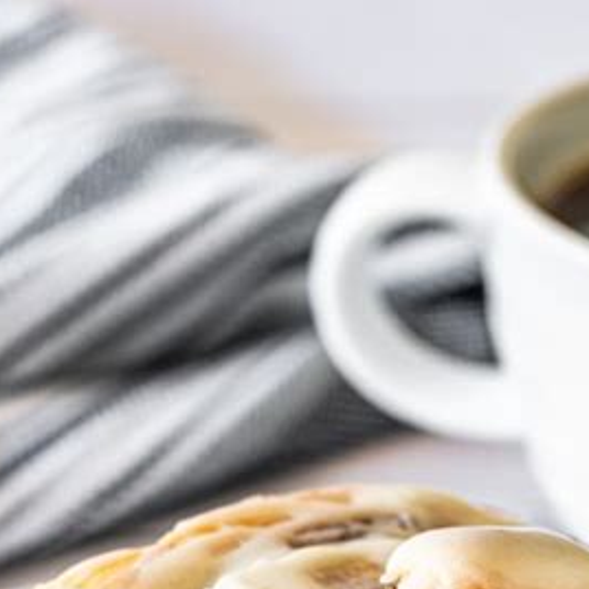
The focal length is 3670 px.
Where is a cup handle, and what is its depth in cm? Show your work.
Pixel: (374, 317)
Edges: (370, 168), (434, 429)
Span in pixels = sqrt((434 - 370)**2 + (429 - 168)**2) = 269 px
Actual span ~ 3.9 cm
Depth = focal length * actual span / span in pixels = 3670 * 3.9 / 269 = 53.2 cm
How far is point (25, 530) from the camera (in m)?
0.533
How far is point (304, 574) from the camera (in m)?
0.407
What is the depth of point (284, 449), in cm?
56.6
